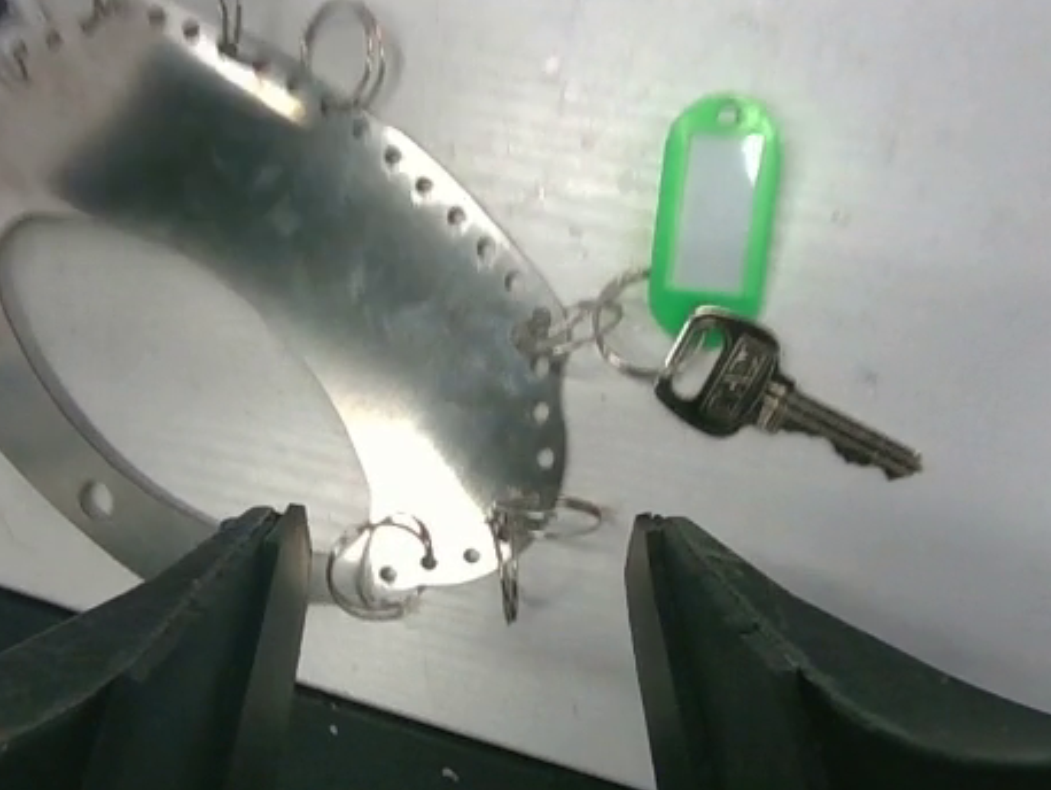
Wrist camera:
Q: Reading the picture as a north-up map, is the green tag seen at 723,145 further south than the tiny metal key seen at 751,398?
A: no
Q: Someone sharing the camera's viewpoint is told to glance toward the green tag seen at 723,145. With 12 o'clock straight ahead, should they glance nearer 9 o'clock or 3 o'clock?
A: 3 o'clock
